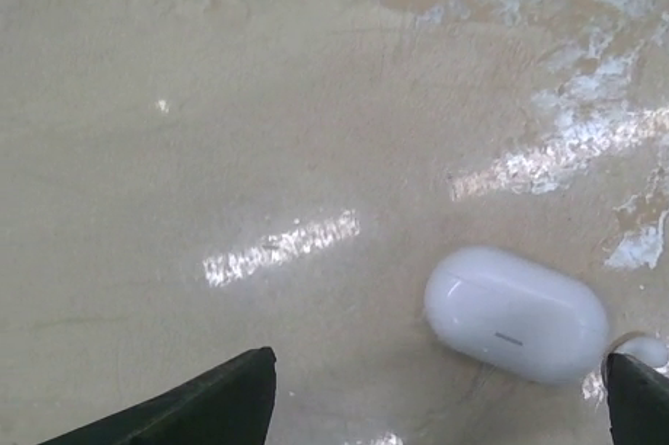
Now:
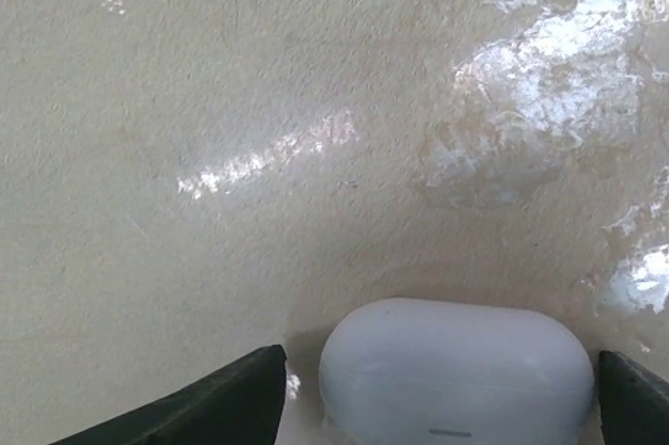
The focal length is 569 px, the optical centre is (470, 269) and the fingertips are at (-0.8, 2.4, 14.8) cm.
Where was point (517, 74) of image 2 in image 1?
[558, 109]
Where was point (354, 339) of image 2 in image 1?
[452, 265]
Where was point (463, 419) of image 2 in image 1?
[518, 328]
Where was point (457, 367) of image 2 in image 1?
[519, 286]
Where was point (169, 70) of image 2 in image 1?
[334, 100]
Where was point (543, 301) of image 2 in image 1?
[573, 259]
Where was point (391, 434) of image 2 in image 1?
[468, 333]
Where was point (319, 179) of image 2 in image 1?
[426, 171]
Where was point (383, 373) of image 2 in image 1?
[471, 286]
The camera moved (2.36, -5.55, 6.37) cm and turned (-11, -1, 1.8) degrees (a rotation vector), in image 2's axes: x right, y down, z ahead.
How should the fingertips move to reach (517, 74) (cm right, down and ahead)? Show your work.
In image 1: (558, 109)
Lens distortion: small
Without the rotation = (558, 109) rotated by (11, 1, -1.8) degrees = (568, -21)
Disparity in y = -21 - 74 = -95 px
Pixels from centre = -21 - 269 = -290 px
Depth = (focal length * move down - pixels from centre * move ahead) / disparity = (569 * (-5.55) - (-290) * 6.37) / (-95) = (-3157.95 - (-1847.3)) / (-95) = -1310.65 / (-95) = 13.8 cm
Right of the camera = (x - centre x) * depth / focal length = (517 - 470) * 13.8 / 569 = 1.1 cm
Down from the camera = (y - centre y) * depth / focal length = (74 - 269) * 13.8 / 569 = -4.7 cm
Offset = (right, down, depth) - fingertips = (1.1, -4.7, 13.8) - (-0.8, 2.4, 14.8) = (1.9, -7.1, -1.0) cm
Between the fingers? no
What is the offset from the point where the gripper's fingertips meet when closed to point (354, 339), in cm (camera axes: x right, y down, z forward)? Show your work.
In image 1: (452, 265)
Lens distortion: small
Without the rotation = (452, 265) rotated by (11, 1, -1.8) degrees = (460, 155)
Disparity in y = 155 - 339 = -184 px
Pixels from centre = 155 - 269 = -114 px
Depth = (focal length * move down - pixels from centre * move ahead) / disparity = (569 * (-5.55) - (-114) * 6.37) / (-184) = (-3157.95 - (-726.18)) / (-184) = -2431.77 / (-184) = 13.2 cm
Right of the camera = (x - centre x) * depth / focal length = (354 - 470) * 13.2 / 569 = -2.7 cm
Down from the camera = (y - centre y) * depth / focal length = (339 - 269) * 13.2 / 569 = 1.6 cm
Offset = (right, down, depth) - fingertips = (-2.7, 1.6, 13.2) - (-0.8, 2.4, 14.8) = (-1.9, -0.8, -1.6) cm
Between the fingers? maybe
